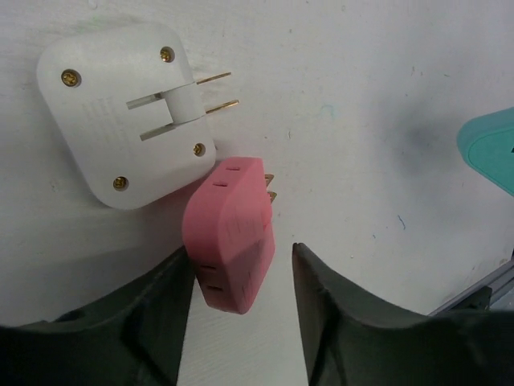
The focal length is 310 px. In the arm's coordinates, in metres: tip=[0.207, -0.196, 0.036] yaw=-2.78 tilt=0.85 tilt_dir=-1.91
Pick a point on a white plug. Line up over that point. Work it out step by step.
White plug: at (120, 92)
Where the gripper would land: (244, 247)
Error right in the image ~ -0.047 m
Error up in the image ~ 0.068 m
Image right, in the arm's axes = (cos(yaw), sin(yaw)) = (cos(-2.78), sin(-2.78)) = (-0.935, -0.354)
Image up, in the arm's axes = (-sin(yaw), cos(yaw)) = (0.354, -0.935)
Move = error right * image right + error up * image up = -0.047 * (-0.935, -0.354) + 0.068 * (0.354, -0.935) = (0.068, -0.047) m
Goal = tip + move = (0.207, -0.196) + (0.068, -0.047) = (0.275, -0.243) m
Distance to move = sqrt(0.068**2 + (-0.047)**2) = 0.083 m
Lined up to begin with (within 0.02 m)? 0.083 >= 0.02, so no
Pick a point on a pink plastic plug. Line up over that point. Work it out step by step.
Pink plastic plug: at (227, 228)
Where the gripper would land: (244, 247)
Error right in the image ~ -0.022 m
Error up in the image ~ 0.019 m
Image right, in the arm's axes = (cos(yaw), sin(yaw)) = (cos(-2.78), sin(-2.78)) = (-0.935, -0.354)
Image up, in the arm's axes = (-sin(yaw), cos(yaw)) = (0.354, -0.935)
Move = error right * image right + error up * image up = -0.022 * (-0.935, -0.354) + 0.019 * (0.354, -0.935) = (0.027, -0.010) m
Goal = tip + move = (0.207, -0.196) + (0.027, -0.010) = (0.234, -0.206) m
Distance to move = sqrt(0.027**2 + (-0.010)**2) = 0.029 m
Lined up to begin with (within 0.02 m)? 0.029 >= 0.02, so no
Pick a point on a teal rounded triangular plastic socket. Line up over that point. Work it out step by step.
Teal rounded triangular plastic socket: at (486, 137)
Where the gripper would land: (244, 247)
Error right in the image ~ 0.147 m
Error up in the image ~ 0.050 m
Image right, in the arm's axes = (cos(yaw), sin(yaw)) = (cos(-2.78), sin(-2.78)) = (-0.935, -0.354)
Image up, in the arm's axes = (-sin(yaw), cos(yaw)) = (0.354, -0.935)
Move = error right * image right + error up * image up = 0.147 * (-0.935, -0.354) + 0.050 * (0.354, -0.935) = (-0.120, -0.099) m
Goal = tip + move = (0.207, -0.196) + (-0.120, -0.099) = (0.087, -0.295) m
Distance to move = sqrt((-0.120)**2 + (-0.099)**2) = 0.156 m
Lined up to begin with (within 0.02 m)? 0.156 >= 0.02, so no
